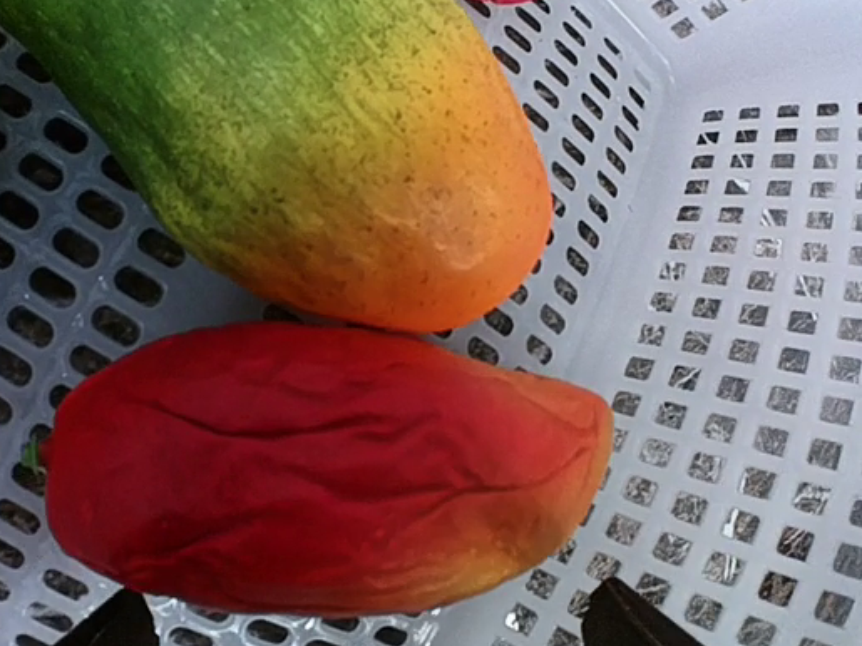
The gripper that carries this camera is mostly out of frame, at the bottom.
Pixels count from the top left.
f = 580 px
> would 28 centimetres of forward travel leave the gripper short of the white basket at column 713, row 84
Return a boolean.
false
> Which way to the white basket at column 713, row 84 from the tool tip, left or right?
right
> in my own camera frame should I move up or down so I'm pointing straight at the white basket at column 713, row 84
up
